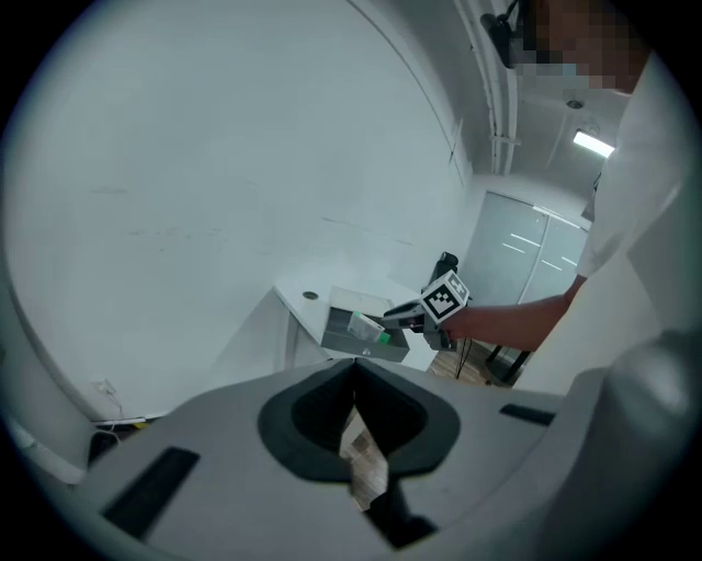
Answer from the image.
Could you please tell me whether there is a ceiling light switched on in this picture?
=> Yes, there is.
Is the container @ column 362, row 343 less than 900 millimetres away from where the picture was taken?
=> yes
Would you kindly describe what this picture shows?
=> In a white-walled room, a person in a white top holds a gripper with a black-and-white square marker near a grey box on a white table, with a white and green item at the box, seen through a fisheye lens from another gripper.
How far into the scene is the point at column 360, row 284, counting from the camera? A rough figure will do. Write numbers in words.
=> nine hundred fifteen millimetres
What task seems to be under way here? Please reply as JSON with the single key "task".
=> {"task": "using a hand-held gripper to put a white and green item into a grey box or take it out"}
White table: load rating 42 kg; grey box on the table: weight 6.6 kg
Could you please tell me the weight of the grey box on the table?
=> 6.6 kg
